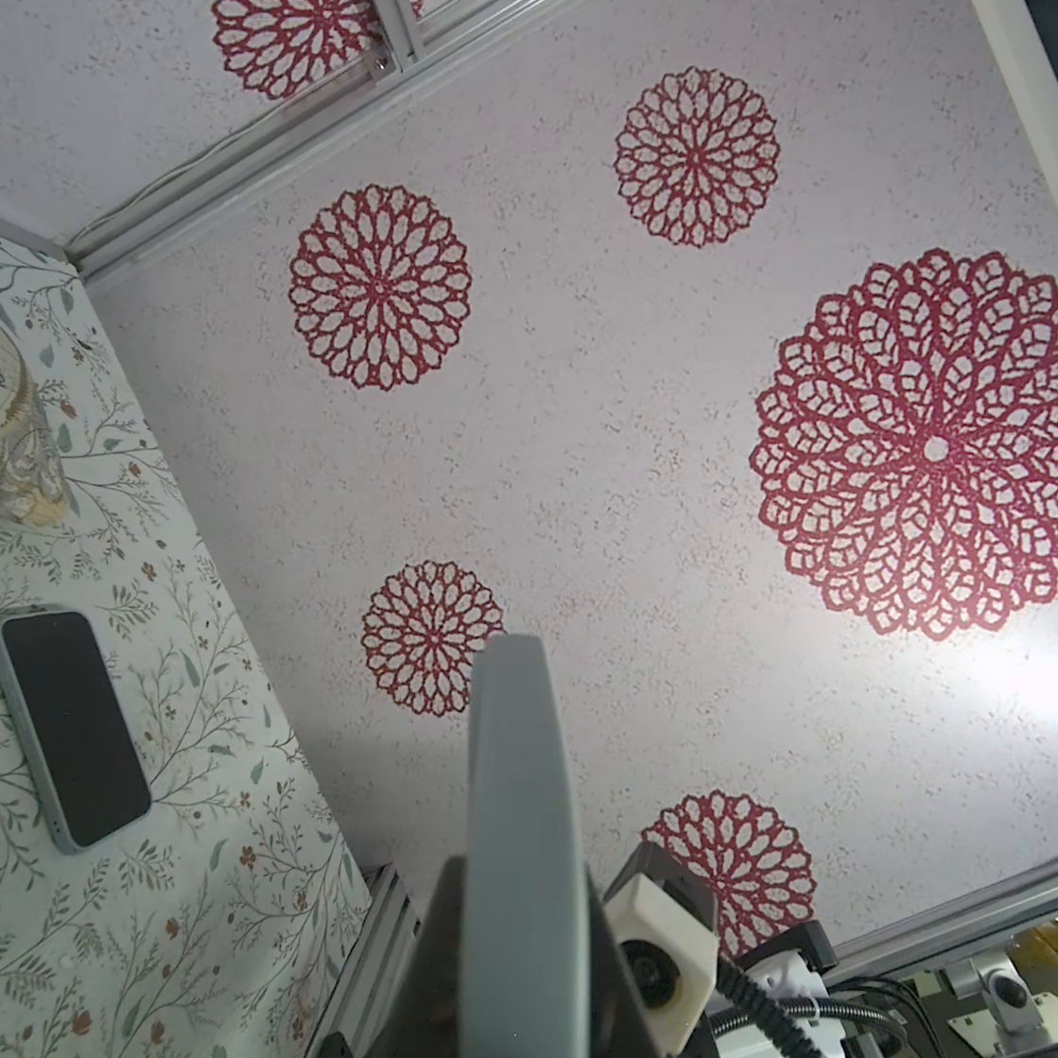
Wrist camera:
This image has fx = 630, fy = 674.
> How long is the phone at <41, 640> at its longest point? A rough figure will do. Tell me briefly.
Probably 15 centimetres.
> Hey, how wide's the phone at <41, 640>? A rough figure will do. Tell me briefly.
My estimate is 7 centimetres.
